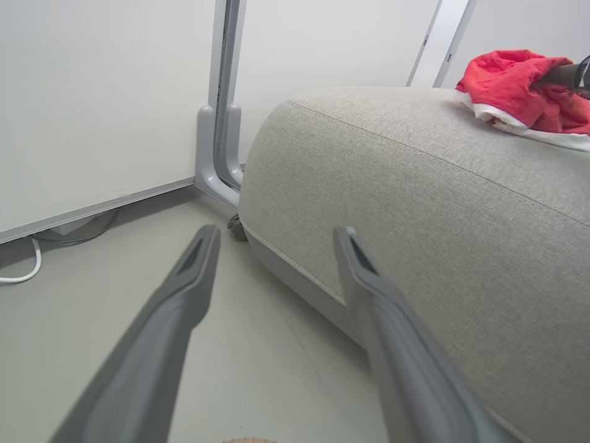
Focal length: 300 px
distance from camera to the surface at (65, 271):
50.1 centimetres
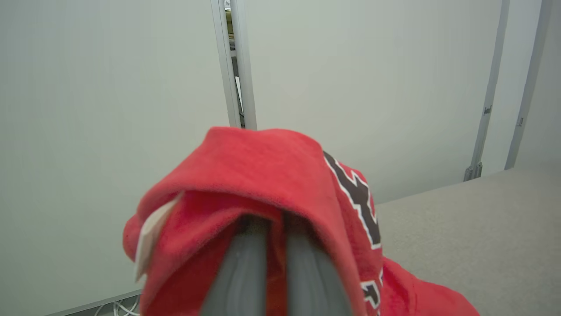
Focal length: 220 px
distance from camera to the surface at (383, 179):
86.2 centimetres
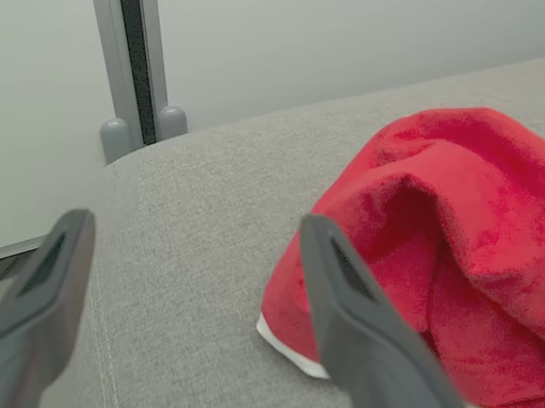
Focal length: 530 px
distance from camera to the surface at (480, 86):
49.2 centimetres
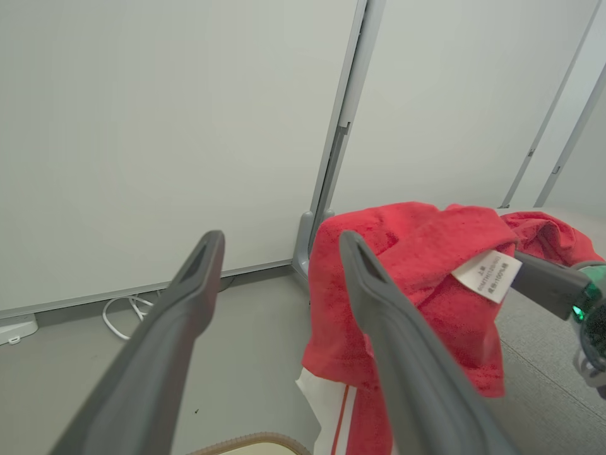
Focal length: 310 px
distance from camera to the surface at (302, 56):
66.1 centimetres
